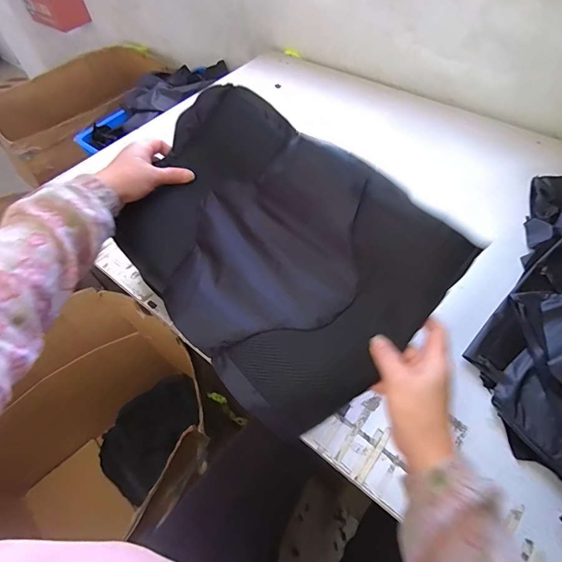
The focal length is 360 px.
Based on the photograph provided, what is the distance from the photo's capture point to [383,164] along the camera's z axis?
836mm

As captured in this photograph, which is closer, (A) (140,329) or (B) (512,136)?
(B) (512,136)

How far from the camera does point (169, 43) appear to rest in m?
1.63

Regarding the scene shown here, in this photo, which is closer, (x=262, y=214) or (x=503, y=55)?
(x=262, y=214)

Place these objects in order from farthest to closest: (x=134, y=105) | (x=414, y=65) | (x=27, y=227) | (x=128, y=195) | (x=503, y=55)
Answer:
(x=134, y=105), (x=414, y=65), (x=503, y=55), (x=128, y=195), (x=27, y=227)

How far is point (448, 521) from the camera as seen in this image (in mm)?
257

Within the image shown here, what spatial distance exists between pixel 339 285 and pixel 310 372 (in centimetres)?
9.9

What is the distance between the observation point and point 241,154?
0.48m

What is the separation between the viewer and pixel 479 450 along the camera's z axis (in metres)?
0.47

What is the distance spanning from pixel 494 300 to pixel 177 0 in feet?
6.00

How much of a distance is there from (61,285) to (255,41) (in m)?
1.21

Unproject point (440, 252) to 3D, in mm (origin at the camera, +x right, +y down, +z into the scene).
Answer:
(163, -29, 359)

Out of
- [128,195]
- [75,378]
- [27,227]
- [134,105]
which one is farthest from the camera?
[134,105]

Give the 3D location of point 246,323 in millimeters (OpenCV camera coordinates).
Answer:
(-37, 47, 394)

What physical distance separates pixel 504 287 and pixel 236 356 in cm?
46.8

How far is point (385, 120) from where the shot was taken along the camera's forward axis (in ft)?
3.16

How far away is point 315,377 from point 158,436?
0.97m

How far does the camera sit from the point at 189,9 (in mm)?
1607

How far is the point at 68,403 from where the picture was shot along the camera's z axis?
3.536ft

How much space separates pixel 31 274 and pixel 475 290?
2.020 ft

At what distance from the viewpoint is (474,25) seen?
78.4cm

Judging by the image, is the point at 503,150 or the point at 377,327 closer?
the point at 377,327

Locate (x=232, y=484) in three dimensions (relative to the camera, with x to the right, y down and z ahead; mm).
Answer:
(-75, 319, 560)
